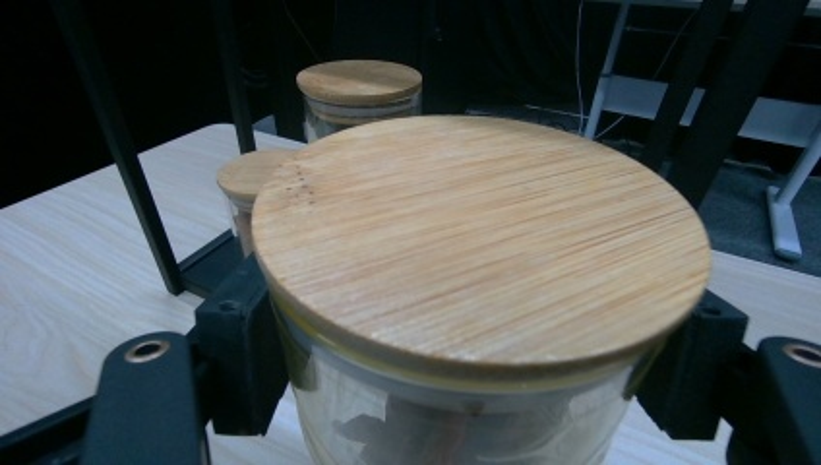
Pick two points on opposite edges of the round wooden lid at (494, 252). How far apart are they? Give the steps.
Physical size ~ 6.6 cm
Edge pixels: (255, 246), (710, 258)
Apparent size = sqrt((710 - 255)**2 + (258 - 246)**2) = 455 px
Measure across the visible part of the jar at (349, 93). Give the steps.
Physical size ~ 6.4 cm
Edge pixels: (305, 105), (421, 75)
Apparent size = sqrt((421 - 305)**2 + (105 - 75)**2) = 120 px
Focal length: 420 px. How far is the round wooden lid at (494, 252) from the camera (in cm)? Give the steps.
Depth = focal length * physical size / apparent size = 420 * 6.6 / 455 = 6.1 cm
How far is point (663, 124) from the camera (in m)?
0.201
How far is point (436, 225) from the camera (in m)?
0.065
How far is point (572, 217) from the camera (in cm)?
6.8
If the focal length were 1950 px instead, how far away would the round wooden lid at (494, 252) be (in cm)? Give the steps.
Depth = focal length * physical size / apparent size = 1950 * 6.6 / 455 = 28.3 cm
